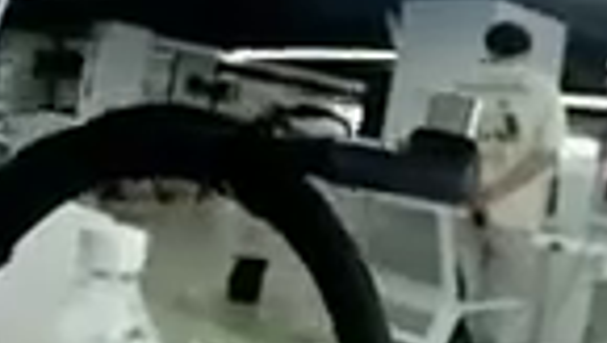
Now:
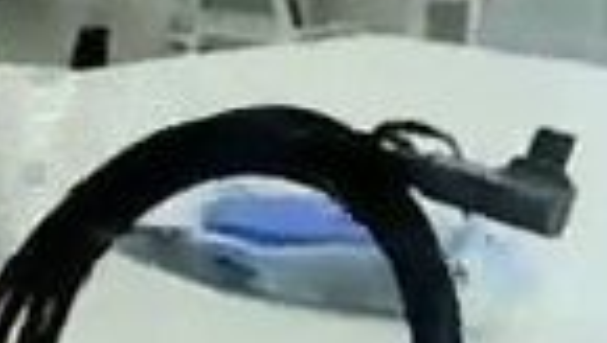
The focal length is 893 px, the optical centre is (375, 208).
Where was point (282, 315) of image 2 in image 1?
out of view
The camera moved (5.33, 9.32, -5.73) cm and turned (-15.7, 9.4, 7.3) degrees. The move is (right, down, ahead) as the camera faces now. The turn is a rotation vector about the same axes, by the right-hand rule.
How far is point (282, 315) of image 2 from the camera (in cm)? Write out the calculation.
Same point in image 1: out of view, so can't triangulate
Depth by eye ≈ 37.5 cm
